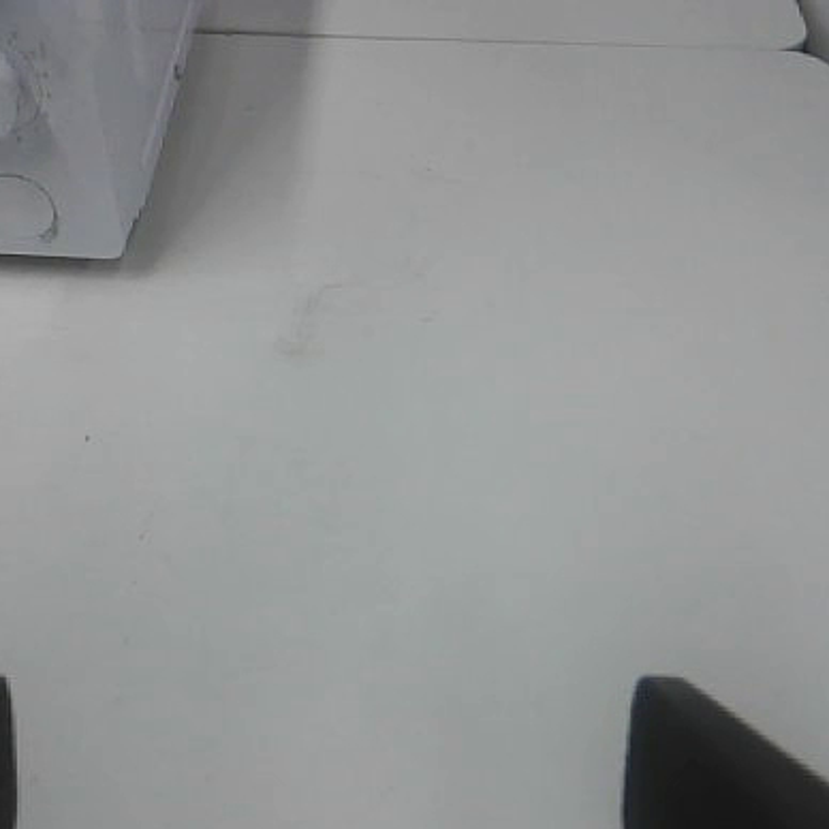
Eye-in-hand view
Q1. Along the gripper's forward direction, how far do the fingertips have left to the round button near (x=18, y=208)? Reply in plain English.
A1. 40.9 centimetres or so.

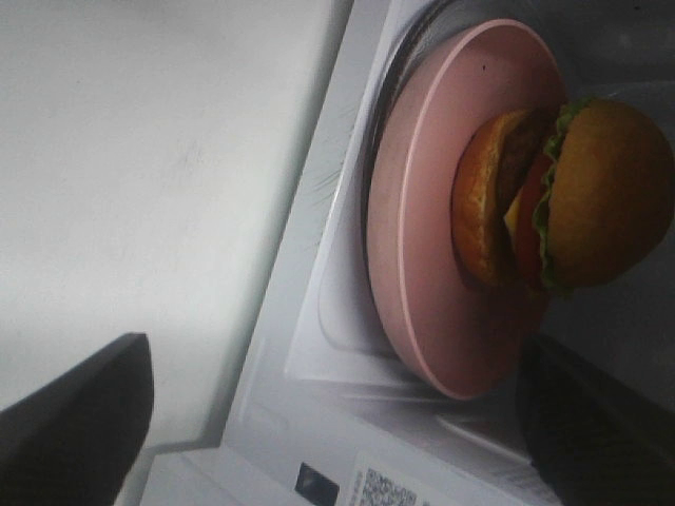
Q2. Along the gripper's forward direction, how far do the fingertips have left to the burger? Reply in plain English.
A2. 14.6 centimetres or so.

